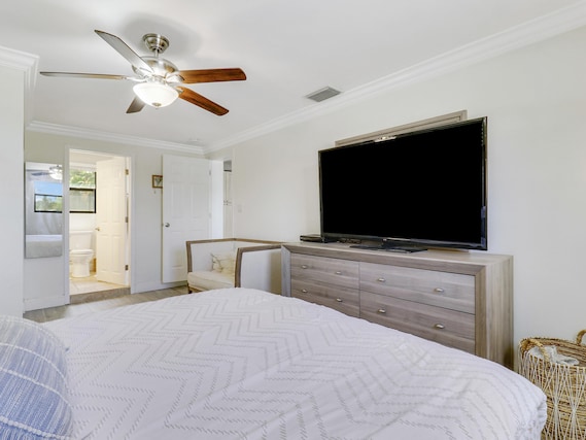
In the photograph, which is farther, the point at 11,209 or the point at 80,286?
the point at 80,286

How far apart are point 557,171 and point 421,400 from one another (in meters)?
1.93

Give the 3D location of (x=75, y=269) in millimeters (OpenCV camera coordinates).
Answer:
(-4019, 914, 5671)

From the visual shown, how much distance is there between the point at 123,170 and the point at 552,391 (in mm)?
5399

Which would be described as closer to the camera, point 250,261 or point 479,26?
point 479,26

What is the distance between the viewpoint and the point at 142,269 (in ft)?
15.6

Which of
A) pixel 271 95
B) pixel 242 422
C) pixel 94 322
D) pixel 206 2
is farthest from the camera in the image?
pixel 271 95

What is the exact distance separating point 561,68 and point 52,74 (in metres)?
3.17

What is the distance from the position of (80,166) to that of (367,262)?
252 inches

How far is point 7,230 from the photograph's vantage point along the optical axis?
7.62 feet

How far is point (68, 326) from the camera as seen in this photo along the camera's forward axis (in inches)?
52.9

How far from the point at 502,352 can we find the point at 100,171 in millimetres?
6042

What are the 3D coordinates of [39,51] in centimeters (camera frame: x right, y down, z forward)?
(-186, -124, 225)

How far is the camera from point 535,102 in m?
2.11

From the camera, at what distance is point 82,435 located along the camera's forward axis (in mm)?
675

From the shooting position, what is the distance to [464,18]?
2.01 m

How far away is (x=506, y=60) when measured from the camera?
88.0 inches

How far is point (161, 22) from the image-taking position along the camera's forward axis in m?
1.94

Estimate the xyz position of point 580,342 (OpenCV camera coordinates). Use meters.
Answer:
(1.63, 0.70, 1.88)

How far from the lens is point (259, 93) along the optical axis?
10.1 ft

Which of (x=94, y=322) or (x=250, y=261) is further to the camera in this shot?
(x=250, y=261)

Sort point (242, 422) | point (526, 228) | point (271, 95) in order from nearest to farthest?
point (242, 422) → point (526, 228) → point (271, 95)

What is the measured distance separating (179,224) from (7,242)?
8.87 ft
